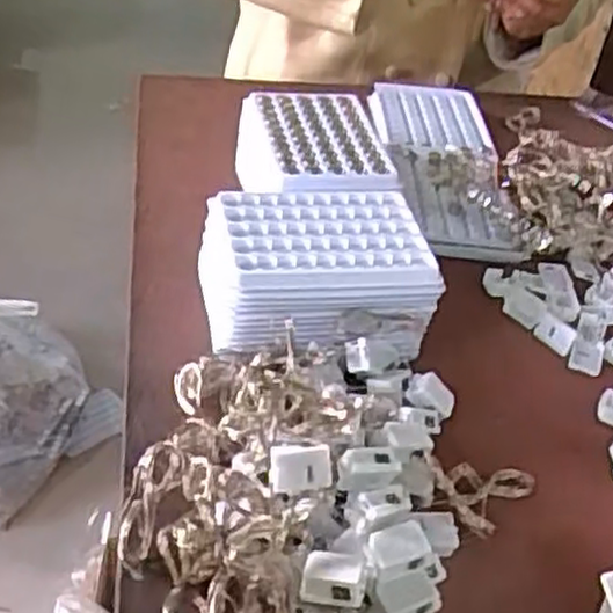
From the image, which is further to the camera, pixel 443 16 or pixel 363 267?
pixel 443 16

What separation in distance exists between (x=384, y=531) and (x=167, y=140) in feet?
1.492

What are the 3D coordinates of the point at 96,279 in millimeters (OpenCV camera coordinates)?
(-393, -50, 1641)

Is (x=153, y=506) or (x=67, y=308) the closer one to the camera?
(x=153, y=506)

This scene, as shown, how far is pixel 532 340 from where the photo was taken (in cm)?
57.6

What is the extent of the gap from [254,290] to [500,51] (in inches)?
25.56

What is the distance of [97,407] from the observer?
141.6 cm

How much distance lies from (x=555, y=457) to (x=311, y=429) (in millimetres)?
162

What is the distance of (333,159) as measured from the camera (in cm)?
60.9

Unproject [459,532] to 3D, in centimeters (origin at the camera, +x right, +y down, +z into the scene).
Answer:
(7.7, 11.4, 44.2)

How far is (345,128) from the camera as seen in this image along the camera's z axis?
644 mm

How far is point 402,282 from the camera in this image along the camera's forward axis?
19.83 inches

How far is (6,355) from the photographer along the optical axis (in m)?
1.293

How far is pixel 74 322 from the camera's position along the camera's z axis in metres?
1.603

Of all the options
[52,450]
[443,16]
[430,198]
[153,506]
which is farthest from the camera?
[52,450]

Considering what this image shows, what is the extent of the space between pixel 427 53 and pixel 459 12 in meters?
0.073

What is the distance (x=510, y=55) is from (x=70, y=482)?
0.877m

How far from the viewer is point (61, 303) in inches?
63.63

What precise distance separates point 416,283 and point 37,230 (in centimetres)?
142.4

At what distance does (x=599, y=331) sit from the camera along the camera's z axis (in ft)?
1.925

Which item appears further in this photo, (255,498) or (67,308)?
(67,308)

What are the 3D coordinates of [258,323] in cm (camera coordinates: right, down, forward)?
(-2.7, 1.0, 49.7)

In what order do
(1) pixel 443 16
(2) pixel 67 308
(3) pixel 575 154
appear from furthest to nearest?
(2) pixel 67 308 → (1) pixel 443 16 → (3) pixel 575 154
